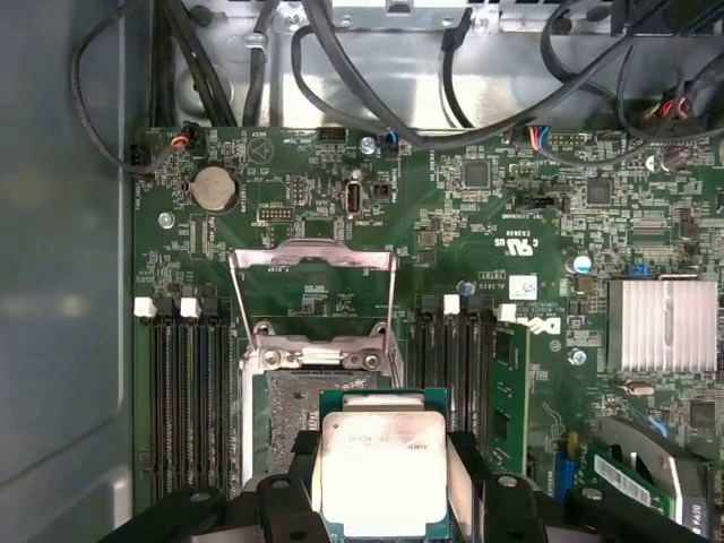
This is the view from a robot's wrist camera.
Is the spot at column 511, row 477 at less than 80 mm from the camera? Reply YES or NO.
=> NO
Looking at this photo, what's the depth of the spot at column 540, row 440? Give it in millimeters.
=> 213 mm
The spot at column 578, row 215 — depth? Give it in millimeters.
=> 211 mm
